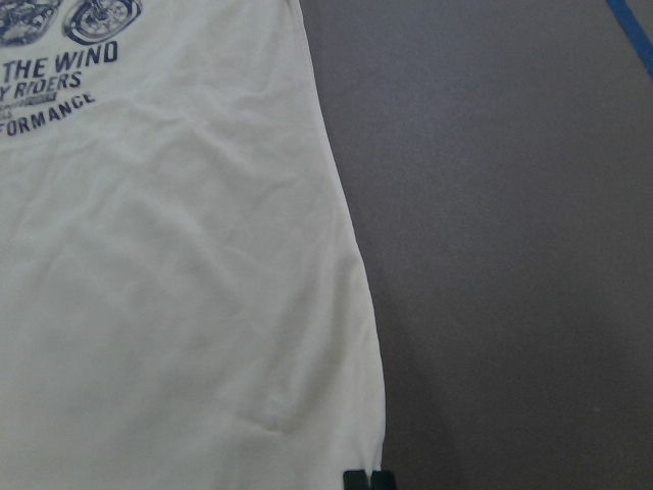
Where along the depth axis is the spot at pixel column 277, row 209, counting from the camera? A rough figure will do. About 22 cm from the camera.
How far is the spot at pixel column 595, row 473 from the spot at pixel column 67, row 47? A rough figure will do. I get 35 cm.
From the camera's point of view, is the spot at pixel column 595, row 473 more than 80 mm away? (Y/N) Y
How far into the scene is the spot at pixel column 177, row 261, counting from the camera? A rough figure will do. About 21 cm from the camera.
